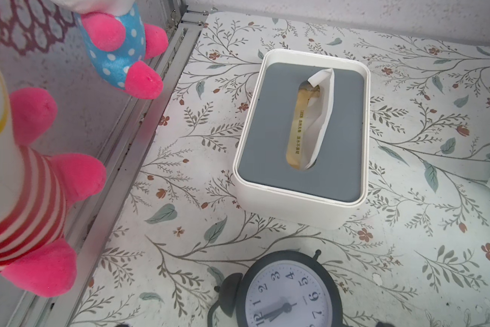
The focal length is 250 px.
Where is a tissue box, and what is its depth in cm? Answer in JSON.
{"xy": [314, 196], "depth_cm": 21.5}
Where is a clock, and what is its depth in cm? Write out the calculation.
Location: (289, 308)
Opposite edges: (237, 324), (340, 300)
Span in the image = √((340 − 237)² + (324 − 300)²) = 106 px
True span ≈ 8.1 cm
Depth = focal length × true span / span in the image = 250 × 8.1 / 106 = 19.1 cm
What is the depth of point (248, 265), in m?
0.247
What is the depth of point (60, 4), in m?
0.199
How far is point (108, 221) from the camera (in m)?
0.271
